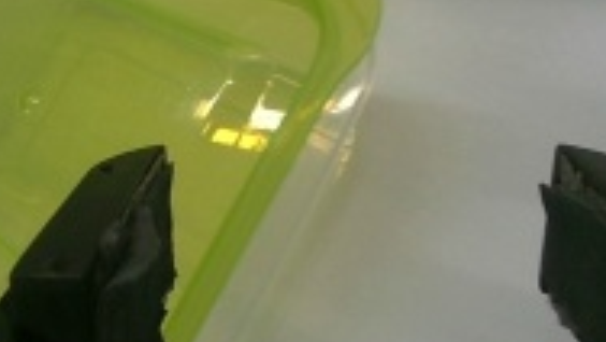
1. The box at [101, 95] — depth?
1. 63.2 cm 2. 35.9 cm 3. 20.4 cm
3
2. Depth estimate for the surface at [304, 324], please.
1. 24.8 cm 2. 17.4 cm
2
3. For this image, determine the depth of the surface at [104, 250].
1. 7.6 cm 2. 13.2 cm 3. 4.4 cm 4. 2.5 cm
1
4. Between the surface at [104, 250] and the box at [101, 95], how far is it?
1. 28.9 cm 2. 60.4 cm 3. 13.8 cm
3
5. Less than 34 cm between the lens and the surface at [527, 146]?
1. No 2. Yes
2
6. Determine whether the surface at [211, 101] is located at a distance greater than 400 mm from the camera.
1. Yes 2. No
2
